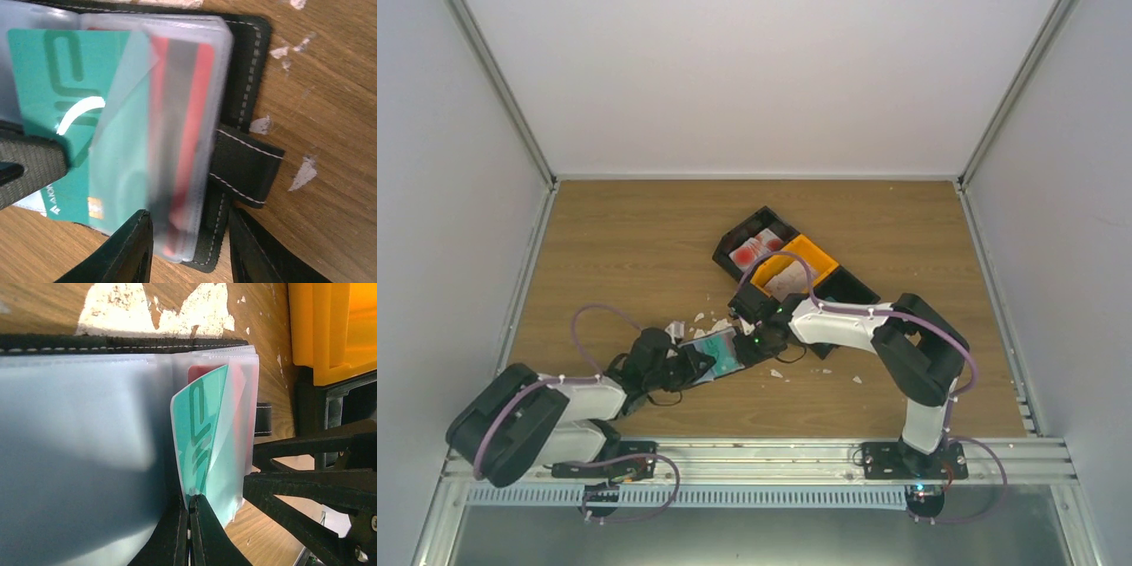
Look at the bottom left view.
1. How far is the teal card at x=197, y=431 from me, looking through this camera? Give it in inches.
approx. 3 in
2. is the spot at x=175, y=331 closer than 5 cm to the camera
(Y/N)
N
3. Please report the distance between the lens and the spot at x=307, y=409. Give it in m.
approx. 0.24 m
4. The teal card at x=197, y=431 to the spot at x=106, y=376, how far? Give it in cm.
approx. 4 cm
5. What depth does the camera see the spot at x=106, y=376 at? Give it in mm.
approx. 63 mm
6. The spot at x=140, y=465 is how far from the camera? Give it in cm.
approx. 8 cm
